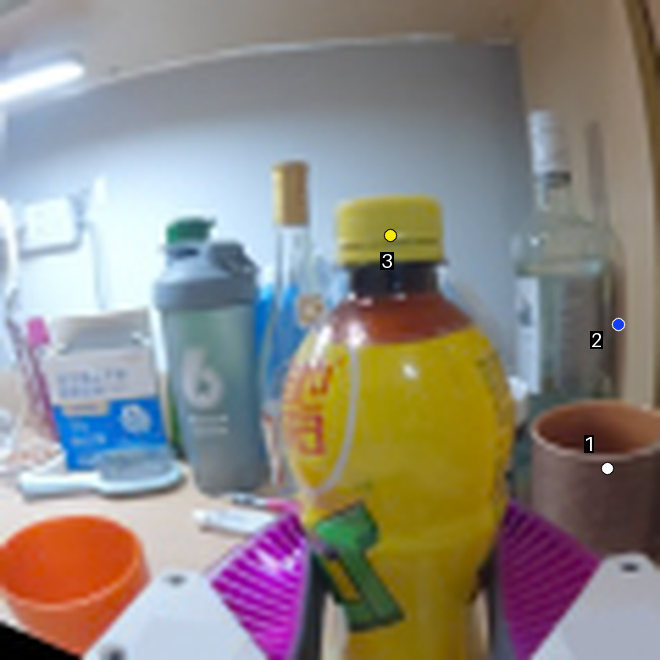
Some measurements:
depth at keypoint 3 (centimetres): 10.0
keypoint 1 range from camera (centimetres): 21.8
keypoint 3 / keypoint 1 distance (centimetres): 20.0
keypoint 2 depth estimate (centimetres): 33.2
